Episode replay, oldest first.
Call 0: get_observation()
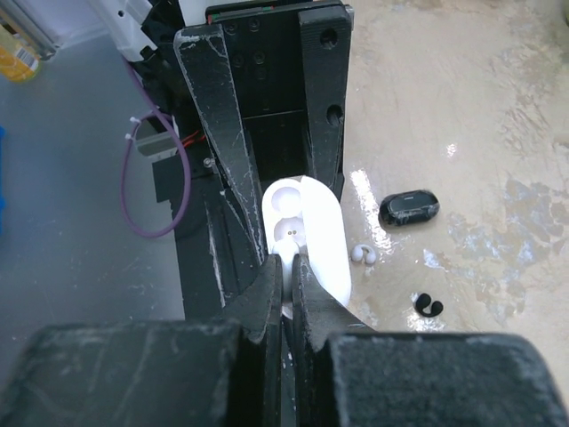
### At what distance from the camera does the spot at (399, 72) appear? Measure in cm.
49.8

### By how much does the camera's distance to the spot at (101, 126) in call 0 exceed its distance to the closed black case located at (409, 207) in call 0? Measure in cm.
14.5

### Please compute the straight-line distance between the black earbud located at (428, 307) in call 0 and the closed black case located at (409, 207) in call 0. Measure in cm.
11.1

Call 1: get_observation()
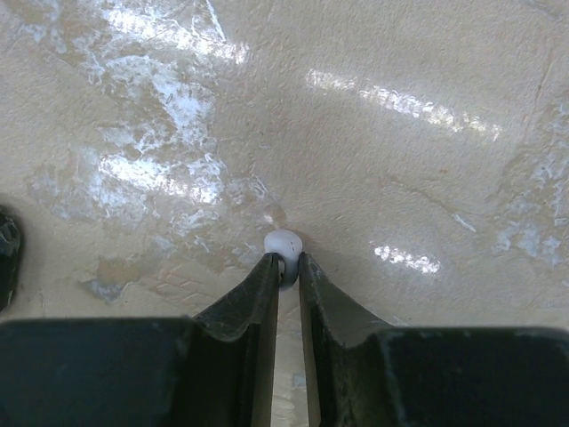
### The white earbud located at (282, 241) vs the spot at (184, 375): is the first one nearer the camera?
no

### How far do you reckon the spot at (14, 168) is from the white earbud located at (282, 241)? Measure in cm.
13.3

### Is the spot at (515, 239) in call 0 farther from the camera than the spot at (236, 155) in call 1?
yes

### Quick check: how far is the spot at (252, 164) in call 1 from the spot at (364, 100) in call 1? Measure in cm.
5.4

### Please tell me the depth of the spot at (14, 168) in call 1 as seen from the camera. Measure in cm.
16.5

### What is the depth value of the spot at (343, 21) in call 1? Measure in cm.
13.5

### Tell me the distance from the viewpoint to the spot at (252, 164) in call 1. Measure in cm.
15.3

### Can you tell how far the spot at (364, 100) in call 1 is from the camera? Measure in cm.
14.1

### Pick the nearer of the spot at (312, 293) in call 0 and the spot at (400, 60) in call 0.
spot at (312, 293) in call 0

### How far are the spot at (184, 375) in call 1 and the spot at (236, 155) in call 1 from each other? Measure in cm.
12.6

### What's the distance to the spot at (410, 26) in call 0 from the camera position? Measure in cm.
52.7

